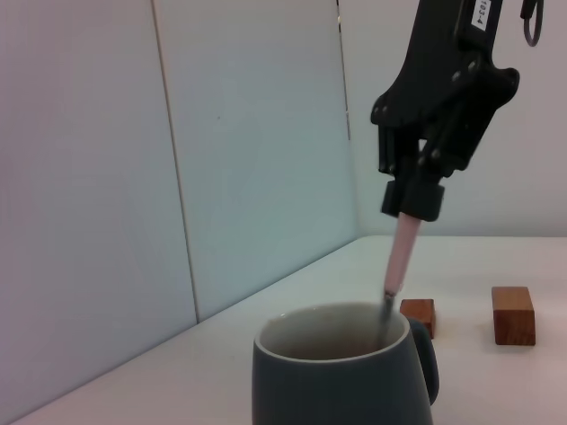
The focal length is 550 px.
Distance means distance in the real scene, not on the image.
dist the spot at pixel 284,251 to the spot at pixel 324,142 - 16.4cm
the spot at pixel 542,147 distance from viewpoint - 67.2cm
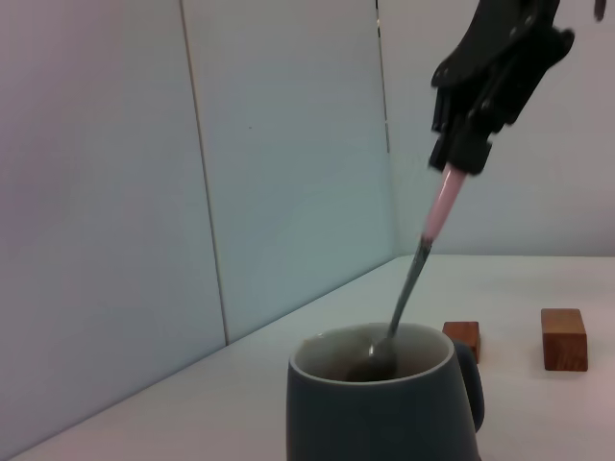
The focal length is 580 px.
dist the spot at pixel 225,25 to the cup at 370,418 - 41.4cm
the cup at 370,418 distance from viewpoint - 22.3cm
